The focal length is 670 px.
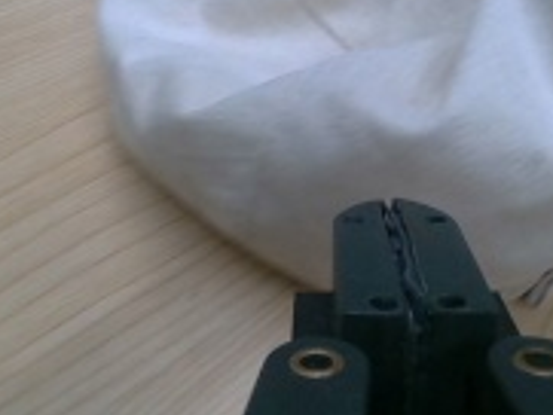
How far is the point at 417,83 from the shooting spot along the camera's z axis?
133 millimetres

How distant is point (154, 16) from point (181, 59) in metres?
0.021

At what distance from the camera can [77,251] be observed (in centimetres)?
17.9

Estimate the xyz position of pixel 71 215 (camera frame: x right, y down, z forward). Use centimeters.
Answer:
(-5.6, 0.2, 18.6)

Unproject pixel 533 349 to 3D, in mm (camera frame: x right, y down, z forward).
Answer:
(29, 16, 73)

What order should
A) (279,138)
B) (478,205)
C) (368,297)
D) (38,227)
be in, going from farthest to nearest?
(38,227) → (279,138) → (478,205) → (368,297)

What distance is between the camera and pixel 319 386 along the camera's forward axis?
0.224 feet

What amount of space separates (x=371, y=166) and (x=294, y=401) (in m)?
0.068

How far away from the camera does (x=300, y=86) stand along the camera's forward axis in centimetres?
14.3

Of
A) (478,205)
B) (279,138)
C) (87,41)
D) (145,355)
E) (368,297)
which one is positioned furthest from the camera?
(87,41)

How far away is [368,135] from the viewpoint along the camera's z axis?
0.123m

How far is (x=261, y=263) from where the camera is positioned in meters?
0.177

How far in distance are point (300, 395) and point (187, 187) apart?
108 millimetres

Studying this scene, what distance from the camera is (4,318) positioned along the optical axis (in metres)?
0.167

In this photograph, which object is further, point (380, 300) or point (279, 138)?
point (279, 138)

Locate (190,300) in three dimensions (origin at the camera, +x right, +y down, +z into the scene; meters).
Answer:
(-0.022, 0.024, 0.171)

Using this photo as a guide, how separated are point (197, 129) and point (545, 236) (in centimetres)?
8.0

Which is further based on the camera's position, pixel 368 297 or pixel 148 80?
pixel 148 80

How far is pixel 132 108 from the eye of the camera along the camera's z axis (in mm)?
170

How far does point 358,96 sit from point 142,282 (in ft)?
0.257

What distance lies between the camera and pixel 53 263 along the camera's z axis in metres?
0.177

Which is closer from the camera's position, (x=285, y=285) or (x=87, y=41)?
(x=285, y=285)
